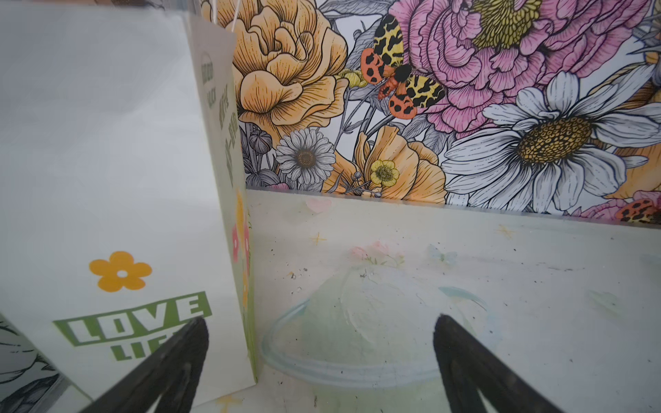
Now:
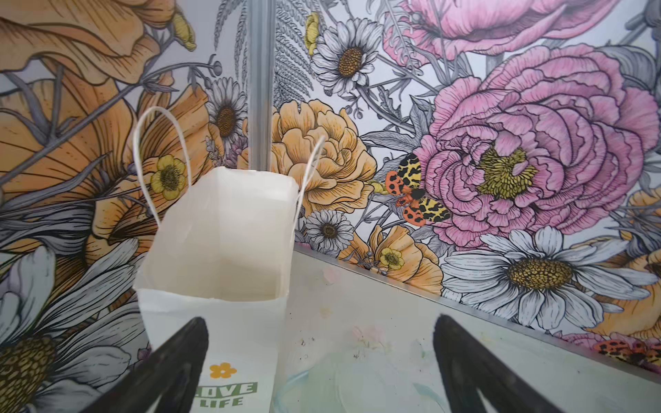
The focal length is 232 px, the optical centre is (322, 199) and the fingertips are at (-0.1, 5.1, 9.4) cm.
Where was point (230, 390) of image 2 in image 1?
[158, 315]
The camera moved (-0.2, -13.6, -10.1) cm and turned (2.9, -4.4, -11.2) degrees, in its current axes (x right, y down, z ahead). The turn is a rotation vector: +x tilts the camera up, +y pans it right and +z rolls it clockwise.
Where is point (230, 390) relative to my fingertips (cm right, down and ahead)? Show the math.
In image 1: (158, 315)
Lens distortion: small, but non-square pixels can throw off triangulation
Depth ≈ 24.5 cm
Right of the camera ≈ -9.6 cm
Down from the camera ≈ 18.9 cm
From the fingertips = (right, down, depth) - fingertips = (-9.6, 18.9, 24.5) - (-0.1, 5.1, 9.4) = (-9.5, 13.8, 15.1) cm
Would closing now pinch that exact spot? no
